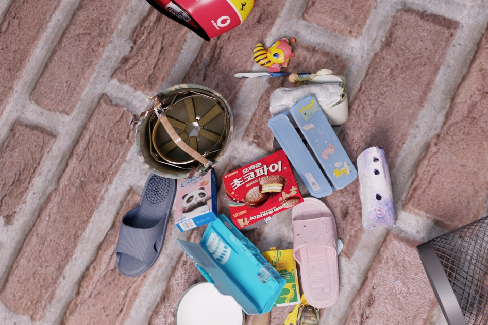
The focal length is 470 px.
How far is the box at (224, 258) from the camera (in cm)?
97.5
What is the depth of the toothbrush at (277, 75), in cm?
111.7
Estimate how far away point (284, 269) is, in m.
0.98
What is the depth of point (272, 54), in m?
1.09
